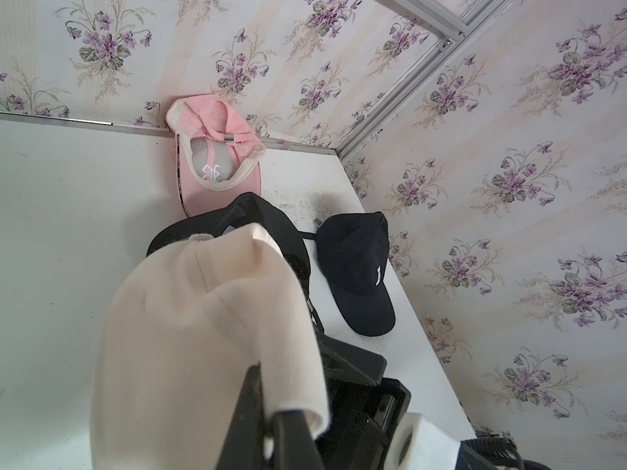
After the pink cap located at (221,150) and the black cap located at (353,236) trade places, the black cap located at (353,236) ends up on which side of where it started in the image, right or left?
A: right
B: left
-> B
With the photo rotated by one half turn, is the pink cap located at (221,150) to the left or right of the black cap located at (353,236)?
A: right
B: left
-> A
